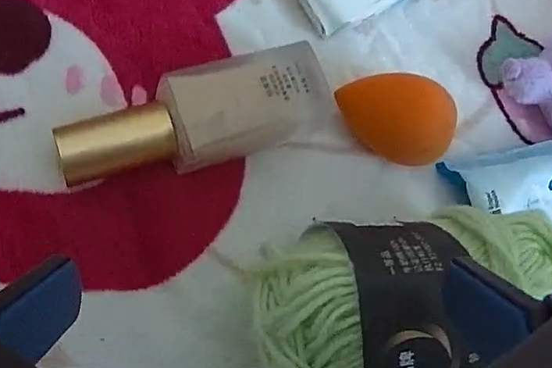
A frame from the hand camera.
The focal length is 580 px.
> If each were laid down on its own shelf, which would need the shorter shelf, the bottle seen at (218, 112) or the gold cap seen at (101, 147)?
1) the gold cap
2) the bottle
1
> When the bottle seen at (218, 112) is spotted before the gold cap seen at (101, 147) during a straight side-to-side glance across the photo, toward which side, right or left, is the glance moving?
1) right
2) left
2
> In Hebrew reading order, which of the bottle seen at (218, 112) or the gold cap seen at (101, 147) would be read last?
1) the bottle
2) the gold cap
2
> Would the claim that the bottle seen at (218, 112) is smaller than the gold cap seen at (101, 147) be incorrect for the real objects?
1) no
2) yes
2
